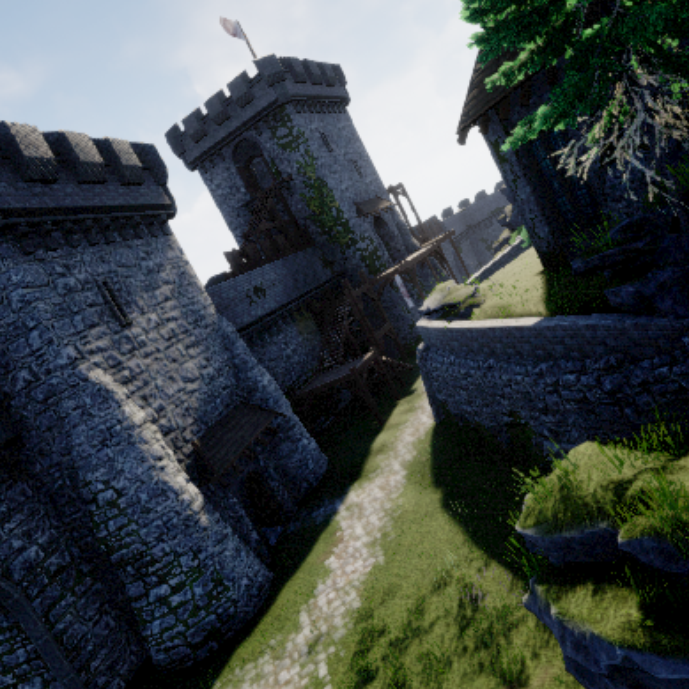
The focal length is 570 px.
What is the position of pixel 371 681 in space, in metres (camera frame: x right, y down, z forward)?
(0.65, 7.55, 13.03)

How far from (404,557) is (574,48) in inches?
550

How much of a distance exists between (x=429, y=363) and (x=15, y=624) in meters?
15.4

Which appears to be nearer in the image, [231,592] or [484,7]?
[484,7]

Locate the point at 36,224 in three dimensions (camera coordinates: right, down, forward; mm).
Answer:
(-9487, -3793, 18271)

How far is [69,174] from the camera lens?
67.0 feet

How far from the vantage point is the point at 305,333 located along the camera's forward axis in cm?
3631

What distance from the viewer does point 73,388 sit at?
17677 mm

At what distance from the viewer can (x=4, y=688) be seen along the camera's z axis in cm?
1780

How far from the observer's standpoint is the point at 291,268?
121ft

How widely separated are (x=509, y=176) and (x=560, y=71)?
15.4ft

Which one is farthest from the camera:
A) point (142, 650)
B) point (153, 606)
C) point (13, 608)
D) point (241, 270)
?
point (241, 270)

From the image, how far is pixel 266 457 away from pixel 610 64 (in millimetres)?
20314

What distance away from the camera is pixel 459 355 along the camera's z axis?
19518 millimetres

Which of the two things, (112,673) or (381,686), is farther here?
(112,673)

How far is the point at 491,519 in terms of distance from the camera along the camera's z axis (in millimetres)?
16185

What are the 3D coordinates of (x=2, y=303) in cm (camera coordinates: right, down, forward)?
(-994, -125, 1741)

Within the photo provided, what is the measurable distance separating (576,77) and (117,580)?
19225mm

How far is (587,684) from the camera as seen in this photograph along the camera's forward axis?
8.46 meters

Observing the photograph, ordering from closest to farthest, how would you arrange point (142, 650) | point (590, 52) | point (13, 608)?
point (590, 52) → point (13, 608) → point (142, 650)

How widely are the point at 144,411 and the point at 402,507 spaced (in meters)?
9.37

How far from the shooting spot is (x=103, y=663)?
60.0 ft

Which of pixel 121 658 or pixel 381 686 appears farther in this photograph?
pixel 121 658
